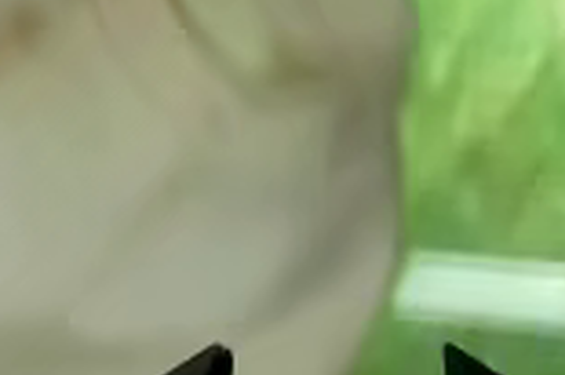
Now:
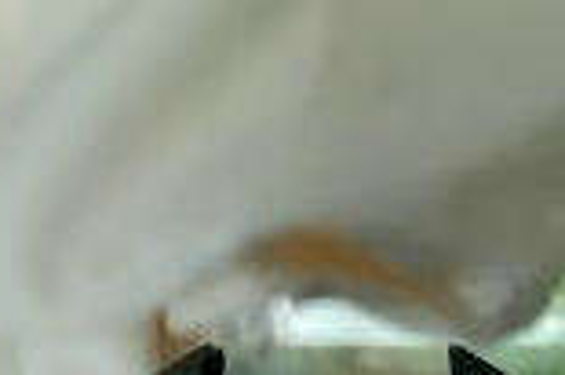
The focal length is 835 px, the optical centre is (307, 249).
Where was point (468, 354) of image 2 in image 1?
on the gripper
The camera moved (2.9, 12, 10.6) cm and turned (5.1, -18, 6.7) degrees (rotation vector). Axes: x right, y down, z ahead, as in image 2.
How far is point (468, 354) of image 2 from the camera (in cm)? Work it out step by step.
Same point in image 1: it moves with the camera, so can't triangulate
Depth by eye ≈ 15.9 cm
